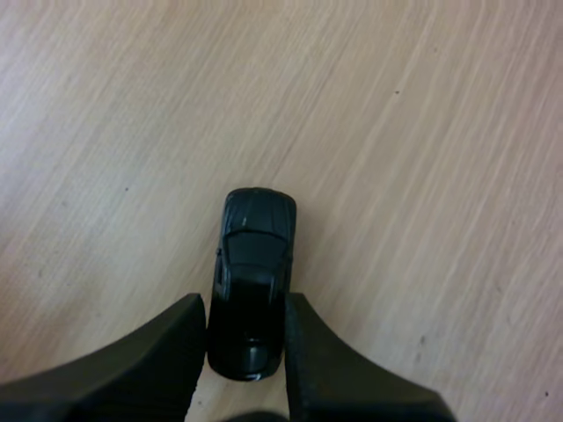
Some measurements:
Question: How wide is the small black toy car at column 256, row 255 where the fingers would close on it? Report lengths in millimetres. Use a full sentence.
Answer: A grasp on the small black toy car at column 256, row 255 requires a jaw opening of about 25 millimetres.

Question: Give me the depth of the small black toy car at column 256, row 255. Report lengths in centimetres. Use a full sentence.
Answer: Measured from the camera, the small black toy car at column 256, row 255 is 11.1 centimetres away.

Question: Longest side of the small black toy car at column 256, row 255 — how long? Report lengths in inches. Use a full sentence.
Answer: The longest visible dimension of the small black toy car at column 256, row 255 is 2.5 inches.

